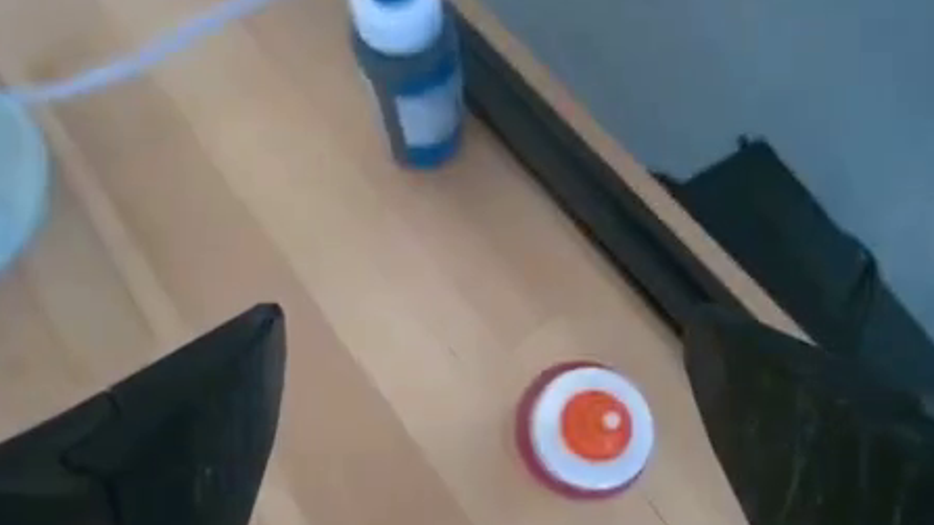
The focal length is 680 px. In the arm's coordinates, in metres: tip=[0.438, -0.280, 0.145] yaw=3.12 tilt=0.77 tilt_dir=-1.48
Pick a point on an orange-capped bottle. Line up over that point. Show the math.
Orange-capped bottle: pixel (588, 427)
Going straight down, the gripper lands at: (495, 437)
Offset right in the image: about 0.032 m
Offset up in the image: about 0.001 m
Image right, in the arm's axes = (cos(yaw), sin(yaw)) = (cos(3.12), sin(3.12)) = (-1.000, 0.022)
Image up, in the arm's axes = (-sin(yaw), cos(yaw)) = (-0.022, -1.000)
Move = offset right * image right + offset up * image up = 0.032 * (-1.000, 0.022) + 0.001 * (-0.022, -1.000) = (-0.032, 0.000) m
New position = tip + move = (0.438, -0.280) + (-0.032, 0.000) = (0.406, -0.280) m
Distance to move = sqrt((-0.032)^2 + 0.000^2) = 0.032 m
Lined up before moving (within 0.02 m)? 0.032 >= 0.02, so no
